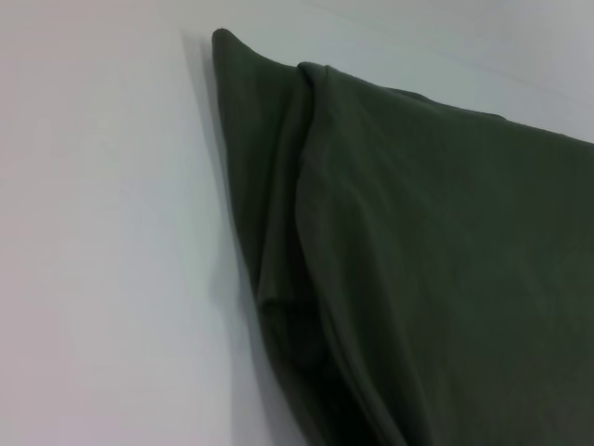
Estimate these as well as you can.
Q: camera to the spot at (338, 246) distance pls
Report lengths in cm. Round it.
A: Depth: 24 cm.
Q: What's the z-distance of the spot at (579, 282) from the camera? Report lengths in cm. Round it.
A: 32 cm from the camera.
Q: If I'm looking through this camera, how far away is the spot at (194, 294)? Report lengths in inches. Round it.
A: Somewhere near 8 in.
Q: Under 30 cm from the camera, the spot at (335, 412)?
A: Yes.
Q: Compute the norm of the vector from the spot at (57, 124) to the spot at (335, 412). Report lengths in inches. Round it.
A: Around 6 in.
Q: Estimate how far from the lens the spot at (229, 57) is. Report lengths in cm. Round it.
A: Roughly 28 cm from the viewpoint.
